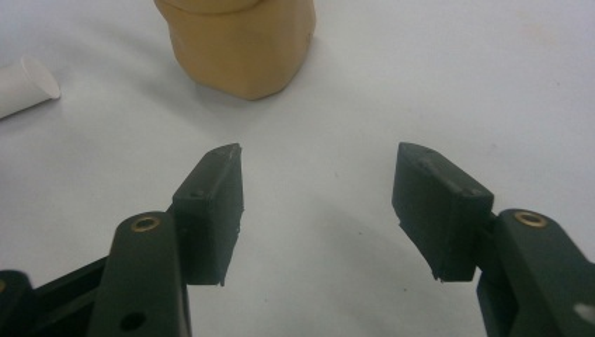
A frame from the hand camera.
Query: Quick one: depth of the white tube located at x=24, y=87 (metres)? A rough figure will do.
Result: 0.17 m
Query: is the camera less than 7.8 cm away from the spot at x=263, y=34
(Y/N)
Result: N
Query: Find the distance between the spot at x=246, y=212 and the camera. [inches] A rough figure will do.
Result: 6 in
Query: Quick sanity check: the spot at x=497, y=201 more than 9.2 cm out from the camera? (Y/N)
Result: Y
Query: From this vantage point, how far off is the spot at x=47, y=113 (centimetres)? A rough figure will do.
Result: 18 cm
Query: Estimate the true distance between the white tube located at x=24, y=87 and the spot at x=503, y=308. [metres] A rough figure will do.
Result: 0.24 m
